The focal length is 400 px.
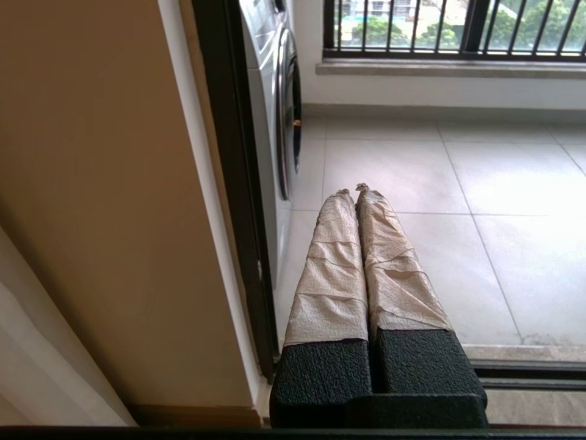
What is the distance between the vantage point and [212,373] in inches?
34.31

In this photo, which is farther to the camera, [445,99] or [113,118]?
[445,99]

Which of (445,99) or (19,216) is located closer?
(19,216)

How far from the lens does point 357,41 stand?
249.6 cm

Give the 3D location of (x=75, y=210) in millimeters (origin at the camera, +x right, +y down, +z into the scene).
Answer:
(-327, -14, 617)

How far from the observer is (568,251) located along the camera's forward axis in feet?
4.747

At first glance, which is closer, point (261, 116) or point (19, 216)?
point (19, 216)

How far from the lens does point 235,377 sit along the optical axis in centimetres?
87.4

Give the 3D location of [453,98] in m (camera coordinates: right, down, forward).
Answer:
(0.963, -0.728, 2.317)

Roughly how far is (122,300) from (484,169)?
5.616ft

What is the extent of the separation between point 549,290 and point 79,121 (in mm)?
1446

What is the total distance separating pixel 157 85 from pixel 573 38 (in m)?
2.849

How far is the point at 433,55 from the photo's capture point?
7.981 ft

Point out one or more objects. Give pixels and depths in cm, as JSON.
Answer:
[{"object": "tiled floor", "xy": [527, 201], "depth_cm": 168.3}]

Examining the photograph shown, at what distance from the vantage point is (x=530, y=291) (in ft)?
4.263

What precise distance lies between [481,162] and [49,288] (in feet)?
6.063

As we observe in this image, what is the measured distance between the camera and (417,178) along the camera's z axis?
181.0cm

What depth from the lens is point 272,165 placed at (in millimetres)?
1055
